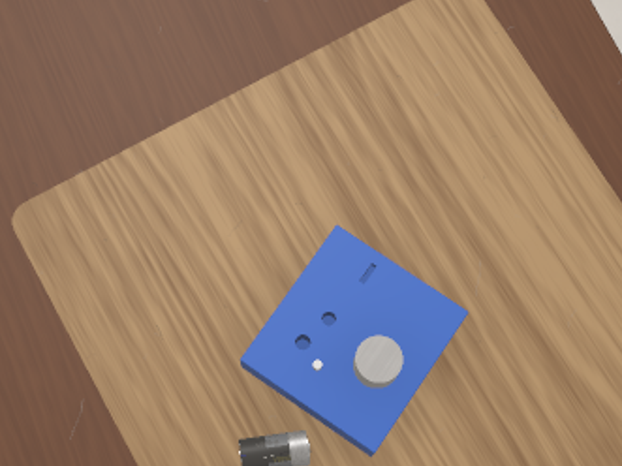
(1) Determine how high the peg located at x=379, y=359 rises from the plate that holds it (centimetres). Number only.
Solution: 2.7
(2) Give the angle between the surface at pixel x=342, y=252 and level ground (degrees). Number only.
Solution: 0
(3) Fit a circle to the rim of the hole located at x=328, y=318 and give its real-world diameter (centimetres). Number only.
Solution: 1.1
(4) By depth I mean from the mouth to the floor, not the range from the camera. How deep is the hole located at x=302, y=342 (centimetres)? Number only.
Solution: 1.8
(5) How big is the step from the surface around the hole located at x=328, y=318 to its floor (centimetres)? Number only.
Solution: 1.4
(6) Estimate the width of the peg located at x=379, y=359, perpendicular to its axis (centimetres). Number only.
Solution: 3.4
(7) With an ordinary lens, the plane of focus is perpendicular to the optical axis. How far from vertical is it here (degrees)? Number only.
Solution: 73
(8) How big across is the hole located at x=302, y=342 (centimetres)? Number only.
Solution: 1.2
